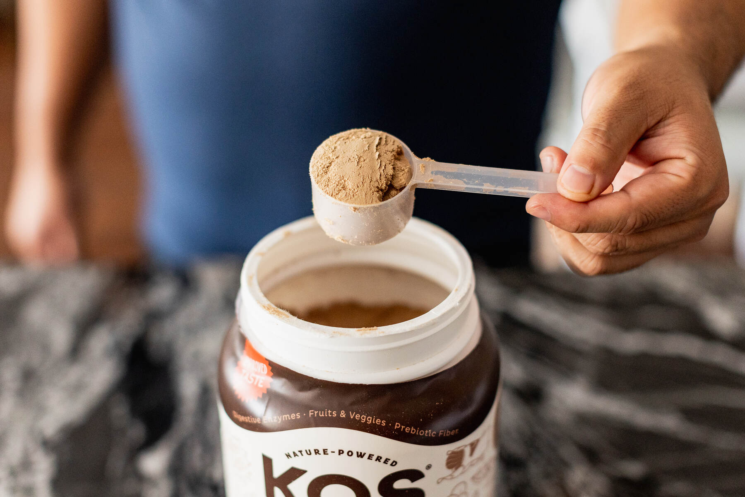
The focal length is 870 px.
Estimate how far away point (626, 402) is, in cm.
55.5
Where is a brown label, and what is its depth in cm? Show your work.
Position in the image: (359, 404)
Edge pixels: (220, 393), (493, 401)
Size in pixels = √((493 − 220)² + (401 − 393)²) = 273 px
Real size ≈ 12.3 cm
Distance = focal length × real size / size in pixels = 870 × 12.3 / 273 = 39.2 cm
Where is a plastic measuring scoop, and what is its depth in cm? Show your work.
Position in the image: (402, 203)
Edge pixels: (317, 220), (554, 174)
Size in pixels = √((554 − 317)² + (220 − 174)²) = 241 px
Real size ≈ 11.2 cm
Distance = focal length × real size / size in pixels = 870 × 11.2 / 241 = 40.4 cm
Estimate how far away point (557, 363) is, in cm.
59.0
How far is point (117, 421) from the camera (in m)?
0.540
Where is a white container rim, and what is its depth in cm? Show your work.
Position in the image: (361, 344)
Edge pixels: (236, 302), (477, 313)
Size in pixels = √((477 − 236)² + (313 − 302)²) = 241 px
Real size ≈ 11.0 cm
Distance = focal length × real size / size in pixels = 870 × 11.0 / 241 = 39.7 cm
